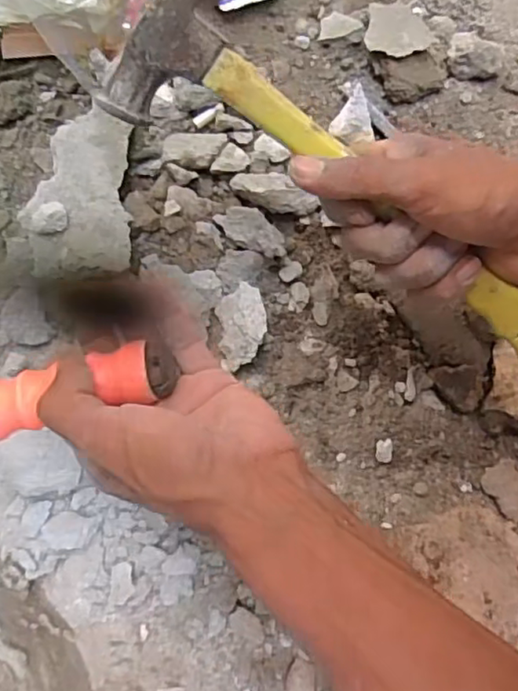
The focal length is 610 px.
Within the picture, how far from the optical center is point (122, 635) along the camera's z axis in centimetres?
45.1

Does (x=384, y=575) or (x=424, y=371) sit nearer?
(x=384, y=575)

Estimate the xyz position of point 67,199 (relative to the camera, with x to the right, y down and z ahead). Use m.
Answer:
(-0.130, -0.101, 0.418)

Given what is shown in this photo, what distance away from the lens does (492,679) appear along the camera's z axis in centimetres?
24.5

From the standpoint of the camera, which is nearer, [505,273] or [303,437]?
[505,273]

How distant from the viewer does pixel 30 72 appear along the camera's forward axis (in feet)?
1.530

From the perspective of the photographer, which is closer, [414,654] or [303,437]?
[414,654]

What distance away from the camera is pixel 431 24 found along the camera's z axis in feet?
1.452

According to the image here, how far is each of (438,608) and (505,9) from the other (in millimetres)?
429

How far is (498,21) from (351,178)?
27.3 cm

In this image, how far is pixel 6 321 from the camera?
451 millimetres

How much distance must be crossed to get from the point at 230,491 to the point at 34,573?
25.8cm

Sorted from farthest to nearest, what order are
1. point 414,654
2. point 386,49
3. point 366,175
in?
point 386,49, point 366,175, point 414,654

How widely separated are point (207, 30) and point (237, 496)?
22.3cm

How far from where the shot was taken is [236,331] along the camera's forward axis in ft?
1.374

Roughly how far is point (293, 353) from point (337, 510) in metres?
0.160

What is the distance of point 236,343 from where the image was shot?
16.52 inches

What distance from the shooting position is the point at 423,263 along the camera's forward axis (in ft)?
0.992

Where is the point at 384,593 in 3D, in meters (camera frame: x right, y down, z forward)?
(0.052, 0.100, 0.263)

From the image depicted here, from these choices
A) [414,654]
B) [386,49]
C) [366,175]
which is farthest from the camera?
[386,49]

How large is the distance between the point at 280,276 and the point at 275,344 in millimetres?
48

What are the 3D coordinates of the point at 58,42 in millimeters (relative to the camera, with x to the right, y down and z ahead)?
(-150, -228, 447)

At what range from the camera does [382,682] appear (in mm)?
244
